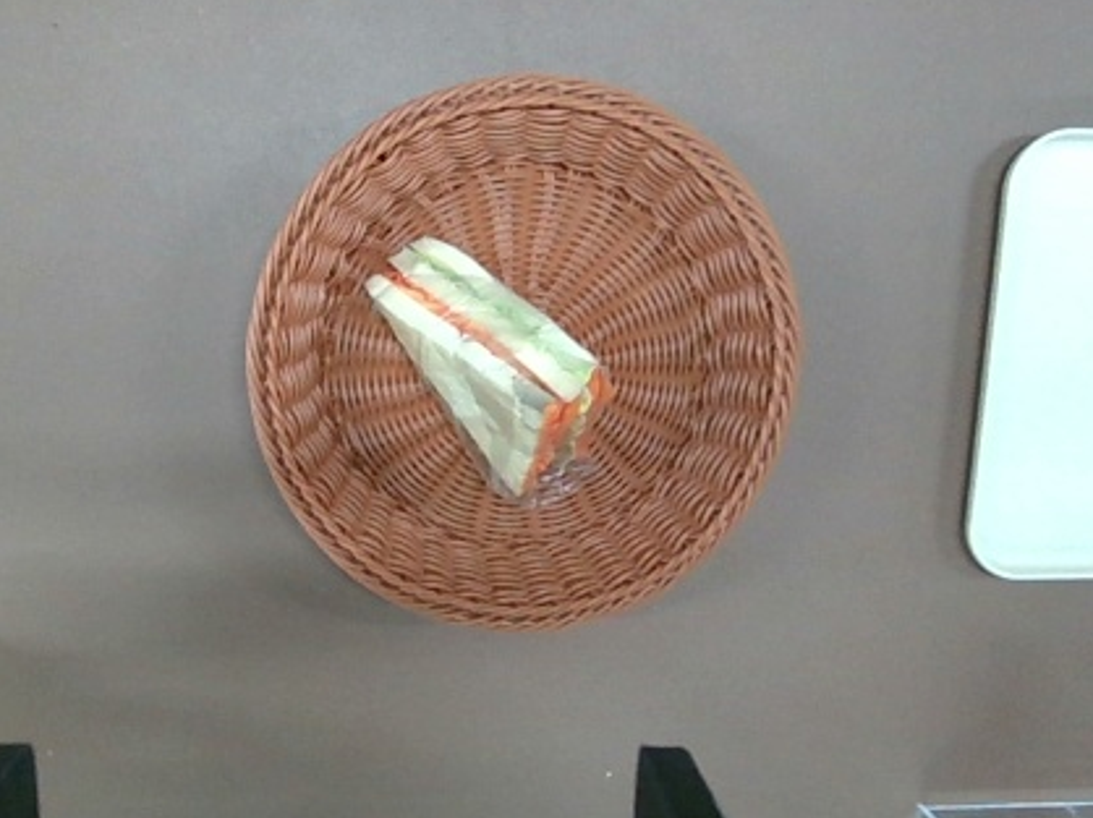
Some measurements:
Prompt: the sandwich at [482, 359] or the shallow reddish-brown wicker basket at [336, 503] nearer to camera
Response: sandwich

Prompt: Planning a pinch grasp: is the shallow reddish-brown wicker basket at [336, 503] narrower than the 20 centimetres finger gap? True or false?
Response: false

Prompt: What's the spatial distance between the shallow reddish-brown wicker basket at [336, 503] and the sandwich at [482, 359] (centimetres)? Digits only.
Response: 13.2

